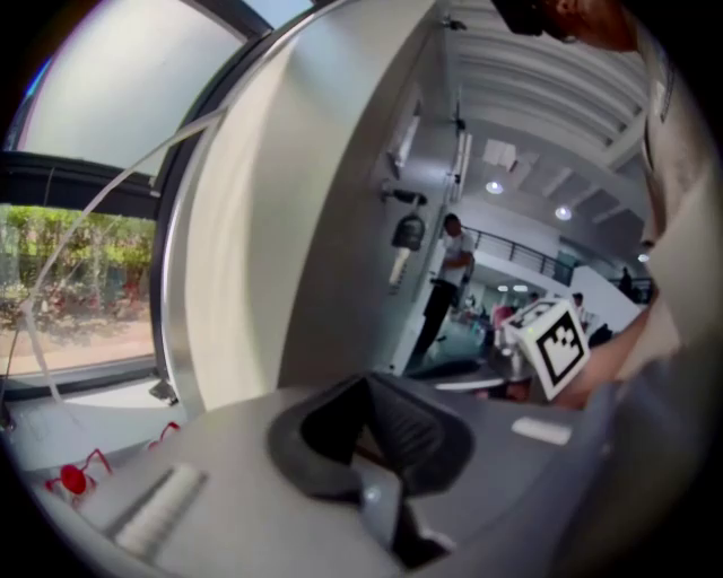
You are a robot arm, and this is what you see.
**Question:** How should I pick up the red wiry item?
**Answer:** Gently, without bending its thin parts.

**Question:** What distance is the person at (x=445, y=281) from the camera at (millimetres)? Digits only.
**Answer:** 1821

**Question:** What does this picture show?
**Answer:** A fisheye view from a gripper over a grey surface beside a window, with people in a large indoor hall behind.

**Question:** Could you estimate how far the spot at pixel (x=424, y=357) is from the camera (millimetres)? Digits only.
**Answer:** 1893

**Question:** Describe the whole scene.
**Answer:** A dark gripper reaches over a grey surface, with a whitish ridged object and a red wiry item at the lower left. A window on the left looks out on plants, and a pale panel stands beside it. On the right, someone is close to the camera near a cube with a black-and-white marker, and other people are in the bright hall beyond.

**Question:** Say which is nearer to the lens: the spot at pixel (x=320, y=134) or the spot at pixel (x=383, y=248).
**Answer:** spot at pixel (x=320, y=134)

**Question:** ok so the spot at pixel (x=438, y=384) and the spot at pixel (x=424, y=263), which one is further away from the camera in this shot
**Answer:** spot at pixel (x=424, y=263)

